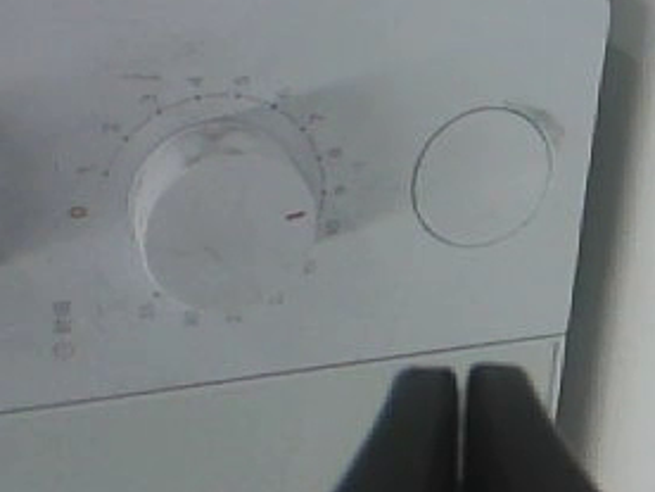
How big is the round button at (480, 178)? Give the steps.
Real size ≈ 3.5 cm
Edges: (448, 242), (513, 113)
Size in pixels = √((513 − 448)² + (242 − 113)²) = 144 px
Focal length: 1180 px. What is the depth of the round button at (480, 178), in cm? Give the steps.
Depth = focal length × real size ÷ size in pixels = 1180 × 3.5 ÷ 144 = 28.7 cm
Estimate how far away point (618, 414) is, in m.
0.32
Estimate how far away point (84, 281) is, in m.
0.26
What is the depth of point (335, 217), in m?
0.27
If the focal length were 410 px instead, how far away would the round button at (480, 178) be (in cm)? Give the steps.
Depth = focal length × real size ÷ size in pixels = 410 × 3.5 ÷ 144 = 10.0 cm
